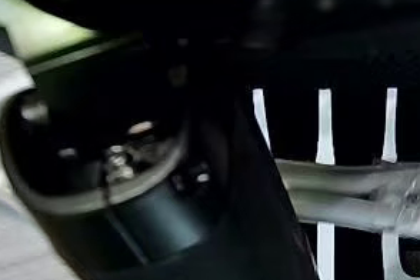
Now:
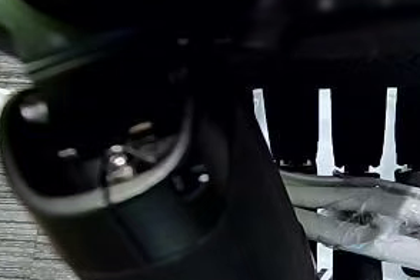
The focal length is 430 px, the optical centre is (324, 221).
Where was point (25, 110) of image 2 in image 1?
on the gripper
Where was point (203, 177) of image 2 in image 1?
on the gripper
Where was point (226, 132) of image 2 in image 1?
on the gripper
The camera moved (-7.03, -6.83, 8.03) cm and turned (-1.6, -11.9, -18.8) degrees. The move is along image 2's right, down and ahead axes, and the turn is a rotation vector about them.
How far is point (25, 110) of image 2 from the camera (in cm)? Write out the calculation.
Match in image 1: it moves with the camera, so can't triangulate
Depth by eye ≈ 5.2 cm
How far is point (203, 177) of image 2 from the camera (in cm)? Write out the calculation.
Match in image 1: it moves with the camera, so can't triangulate
Depth by eye ≈ 5.3 cm
